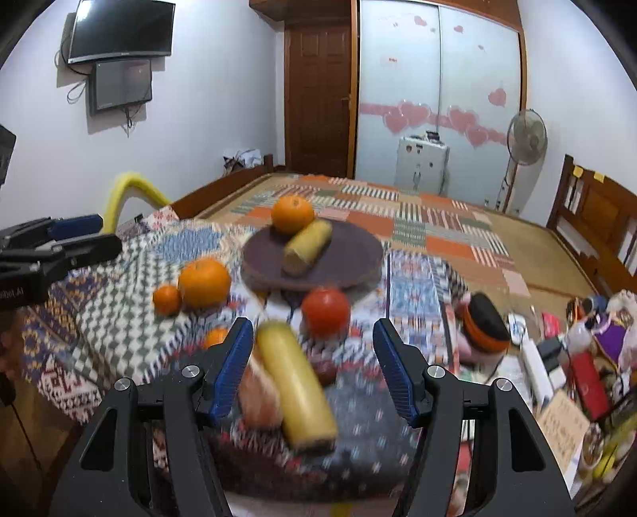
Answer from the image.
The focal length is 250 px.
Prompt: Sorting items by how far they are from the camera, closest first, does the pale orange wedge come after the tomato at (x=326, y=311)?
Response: no

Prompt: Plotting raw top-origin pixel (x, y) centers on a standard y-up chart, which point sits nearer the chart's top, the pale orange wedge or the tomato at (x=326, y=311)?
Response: the pale orange wedge

